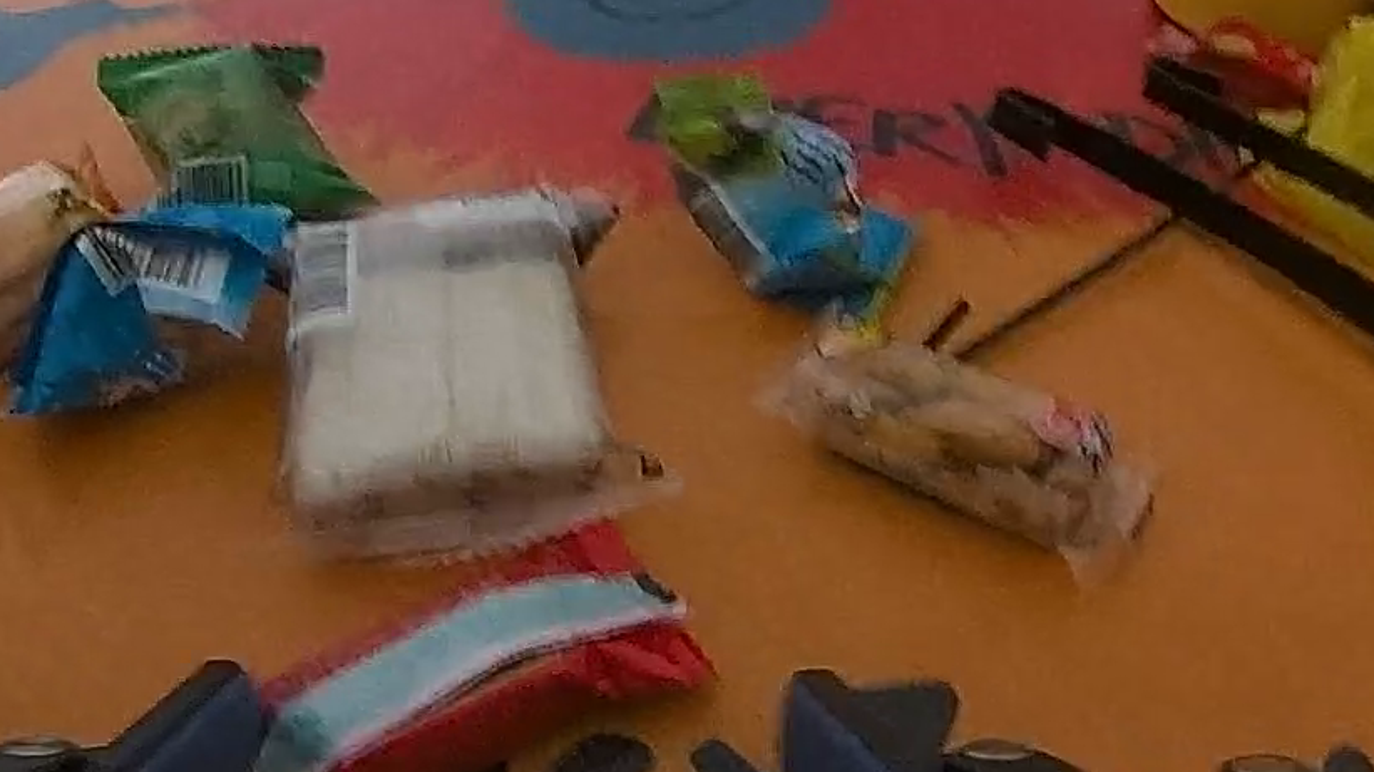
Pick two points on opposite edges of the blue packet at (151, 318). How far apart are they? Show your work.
Physical span ≈ 3.4 cm
Edge pixels: (123, 216), (170, 388)
Span in the image = sqrt((170 - 123)^2 + (388 - 216)^2) = 178 px
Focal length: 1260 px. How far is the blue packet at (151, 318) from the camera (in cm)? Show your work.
Depth = focal length * physical span / span in the image = 1260 * 3.4 / 178 = 24.1 cm
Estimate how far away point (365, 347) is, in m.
0.206
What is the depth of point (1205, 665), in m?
0.169
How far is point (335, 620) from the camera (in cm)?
19.7
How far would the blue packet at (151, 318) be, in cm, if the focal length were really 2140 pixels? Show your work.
Depth = focal length * physical span / span in the image = 2140 * 3.4 / 178 = 40.9 cm
